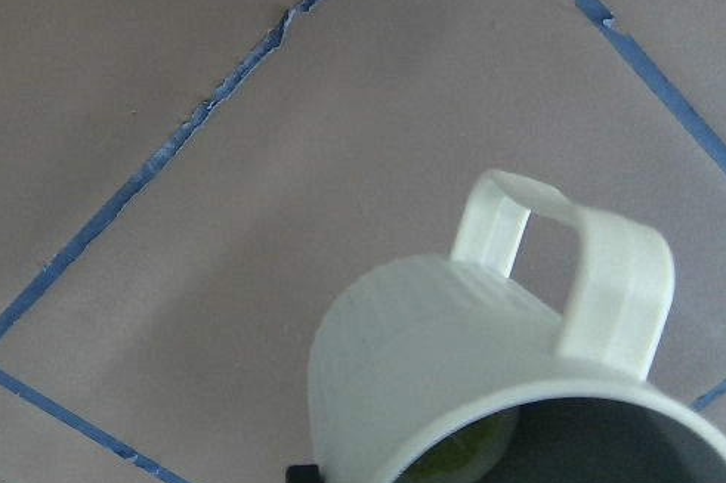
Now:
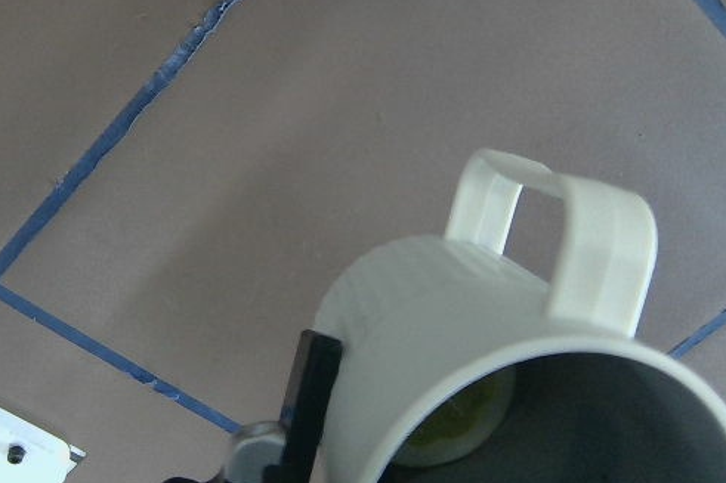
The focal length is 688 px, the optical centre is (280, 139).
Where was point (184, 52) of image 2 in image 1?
[172, 146]
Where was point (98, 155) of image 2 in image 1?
[85, 240]
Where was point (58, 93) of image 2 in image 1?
[48, 182]
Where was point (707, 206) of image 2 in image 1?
[681, 299]
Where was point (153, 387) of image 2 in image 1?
[133, 462]
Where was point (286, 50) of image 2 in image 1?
[271, 146]
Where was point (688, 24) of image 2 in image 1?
[661, 129]
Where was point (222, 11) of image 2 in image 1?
[210, 108]
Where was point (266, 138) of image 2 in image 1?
[250, 227]
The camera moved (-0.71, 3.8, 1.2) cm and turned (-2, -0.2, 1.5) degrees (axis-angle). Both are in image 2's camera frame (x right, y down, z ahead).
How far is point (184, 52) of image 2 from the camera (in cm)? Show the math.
Same point in image 1: (172, 146)
Lens distortion: small
With the camera's turn undone = (172, 146) rotated by (2, 0.2, -1.5) degrees = (174, 125)
Shift in y = 125 - 52 = 73 px
Pixels from centre = 125 - 139 = -14 px
Depth = (focal length * move down - pixels from centre * move ahead) / shift = (688 * 3.8 - (-14) * 1.2) / 73 = (2614.4 - (-16.8)) / 73 = 2631.2 / 73 = 36.0 cm
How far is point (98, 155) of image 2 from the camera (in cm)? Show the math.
Same point in image 1: (85, 240)
Lens distortion: small
With the camera's turn undone = (85, 240) rotated by (2, 0.2, -1.5) degrees = (91, 220)
Shift in y = 220 - 155 = 65 px
Pixels from centre = 220 - 139 = 81 px
Depth = (focal length * move down - pixels from centre * move ahead) / shift = (688 * 3.8 - 81 * 1.2) / 65 = (2614.4 - 97.2) / 65 = 2517.2 / 65 = 38.7 cm
